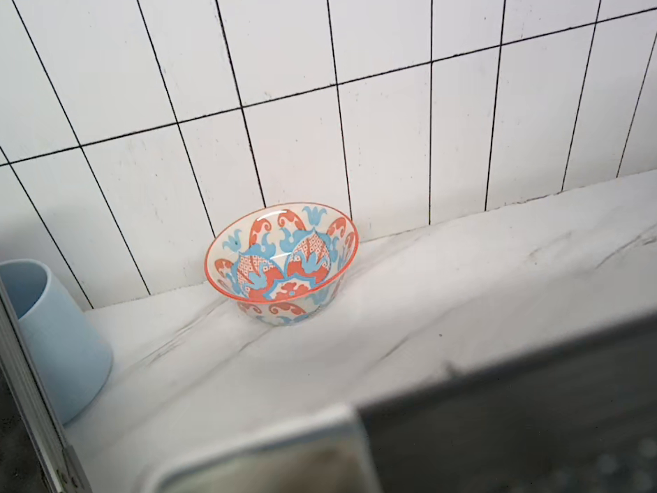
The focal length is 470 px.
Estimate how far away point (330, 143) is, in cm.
40.5
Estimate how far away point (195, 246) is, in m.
0.438
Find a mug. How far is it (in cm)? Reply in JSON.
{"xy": [61, 334], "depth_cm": 33.6}
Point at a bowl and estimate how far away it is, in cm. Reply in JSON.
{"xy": [280, 267], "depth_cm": 39.0}
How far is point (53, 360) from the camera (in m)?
0.331
